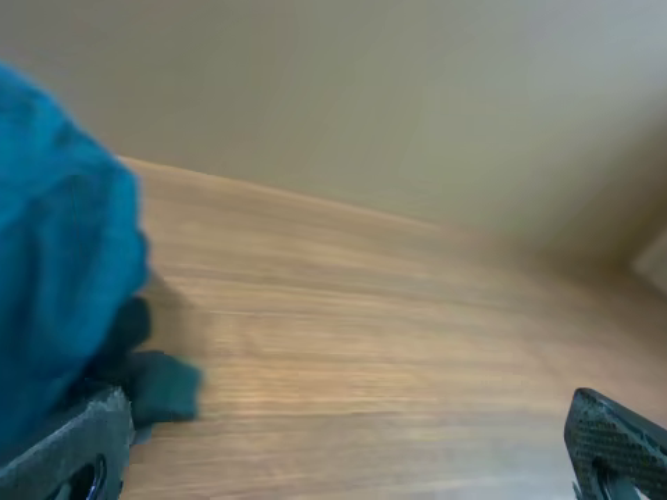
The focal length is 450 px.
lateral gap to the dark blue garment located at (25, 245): left: 0.134 meters
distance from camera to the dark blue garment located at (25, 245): 0.183 meters
